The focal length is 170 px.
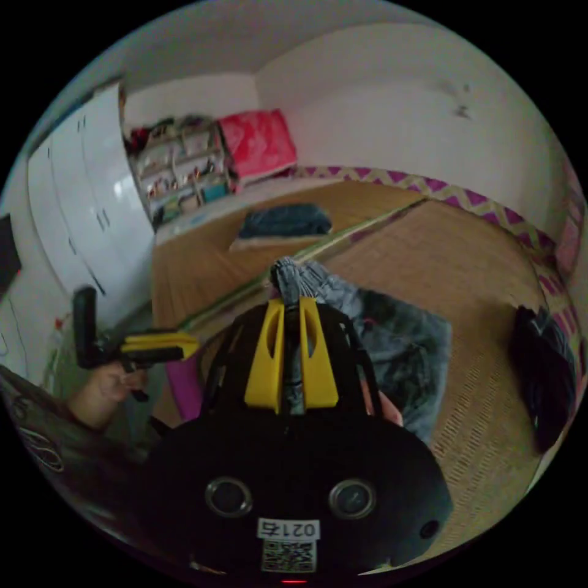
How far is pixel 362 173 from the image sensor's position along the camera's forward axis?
1.460 metres

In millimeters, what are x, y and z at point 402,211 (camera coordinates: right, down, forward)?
(598, -488, 799)

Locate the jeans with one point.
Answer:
(397, 343)

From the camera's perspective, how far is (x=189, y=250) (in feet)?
2.552

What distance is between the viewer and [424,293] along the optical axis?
37.6cm

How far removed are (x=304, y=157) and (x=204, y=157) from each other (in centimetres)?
134.4

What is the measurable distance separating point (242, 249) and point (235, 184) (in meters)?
1.904

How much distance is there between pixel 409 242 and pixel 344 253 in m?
0.277

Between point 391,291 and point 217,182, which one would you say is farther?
point 217,182

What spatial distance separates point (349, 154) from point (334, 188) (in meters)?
0.663

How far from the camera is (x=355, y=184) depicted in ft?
4.462

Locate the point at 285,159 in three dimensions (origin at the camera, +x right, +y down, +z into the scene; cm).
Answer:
(-14.0, -184.2, 187.2)

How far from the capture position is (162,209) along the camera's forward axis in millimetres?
1664

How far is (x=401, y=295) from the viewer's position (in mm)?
385

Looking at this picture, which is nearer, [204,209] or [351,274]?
[351,274]

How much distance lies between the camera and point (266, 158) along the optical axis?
1786mm

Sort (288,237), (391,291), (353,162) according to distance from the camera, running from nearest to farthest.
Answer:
(391,291) < (288,237) < (353,162)

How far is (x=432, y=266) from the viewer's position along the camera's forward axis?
0.444 metres
